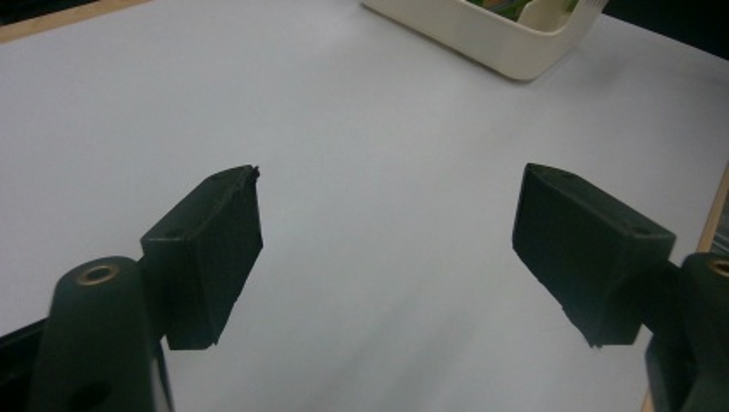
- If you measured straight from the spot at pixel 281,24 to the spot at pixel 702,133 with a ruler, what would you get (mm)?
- Approximately 396 mm.
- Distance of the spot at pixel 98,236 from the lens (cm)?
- Approximately 20.7 cm.
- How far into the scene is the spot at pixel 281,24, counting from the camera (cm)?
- Approximately 37.1 cm.
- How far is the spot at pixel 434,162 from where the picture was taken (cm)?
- Approximately 26.8 cm.
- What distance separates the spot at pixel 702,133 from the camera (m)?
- Approximately 0.320 m.
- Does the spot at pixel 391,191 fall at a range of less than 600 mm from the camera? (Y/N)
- Y.
